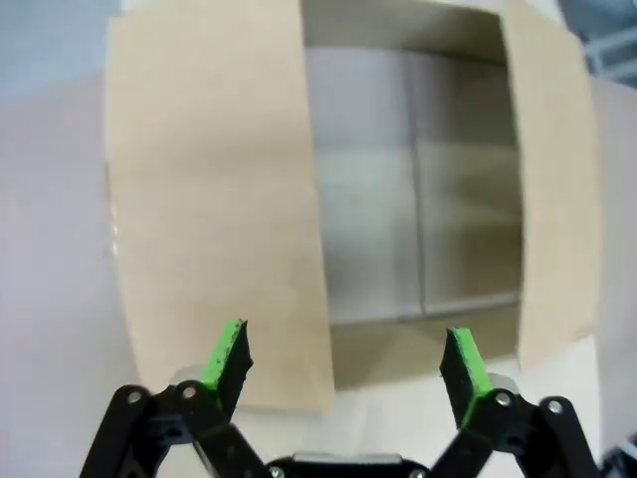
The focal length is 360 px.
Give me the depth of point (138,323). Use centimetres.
20 centimetres, roughly.

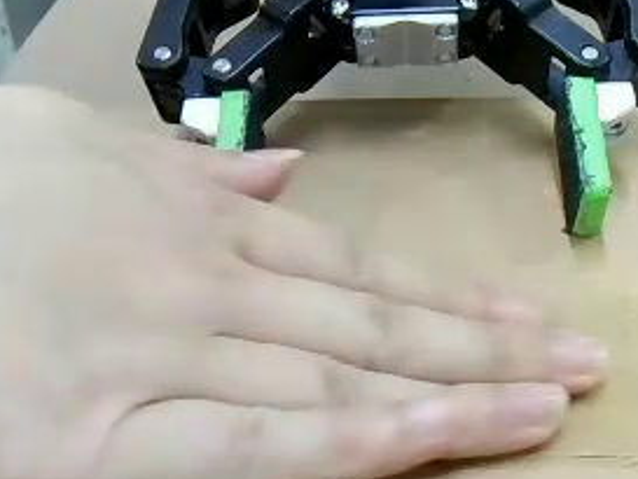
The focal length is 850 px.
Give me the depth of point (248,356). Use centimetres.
15 centimetres, roughly.

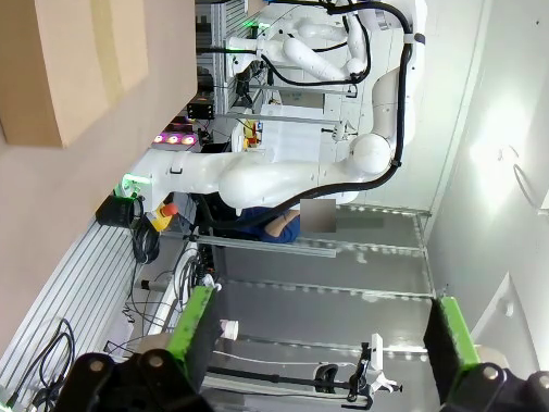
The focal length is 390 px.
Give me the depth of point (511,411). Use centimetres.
8 centimetres, roughly.

